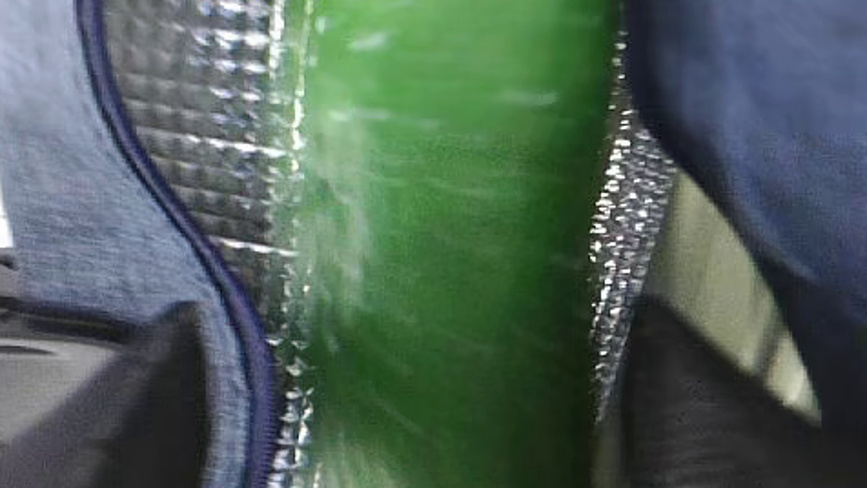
> quick check: the cucumber left or right of the tool tip
The answer is right.
> How much should the hand move up or down, in its own frame, to line up with the cucumber?
Shift 33 mm up to line up.
